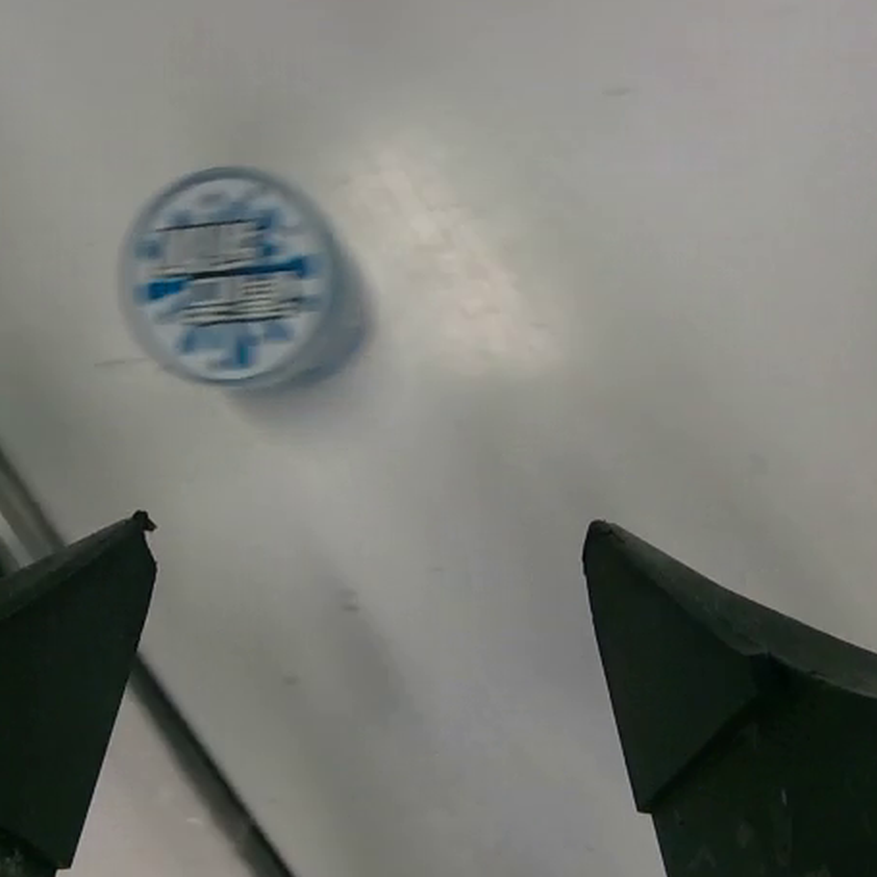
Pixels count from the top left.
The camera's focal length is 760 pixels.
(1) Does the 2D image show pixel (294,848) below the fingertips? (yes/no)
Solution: Yes.
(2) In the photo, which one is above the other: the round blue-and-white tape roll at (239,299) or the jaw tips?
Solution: The round blue-and-white tape roll at (239,299) appears above the jaw tips in the photo.
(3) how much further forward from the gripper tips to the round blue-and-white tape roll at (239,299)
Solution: Ignoring sideways offset, the round blue-and-white tape roll at (239,299) is ahead of the fingertips along the tool axis by 9.1 cm.
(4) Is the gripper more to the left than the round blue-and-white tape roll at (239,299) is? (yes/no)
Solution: no
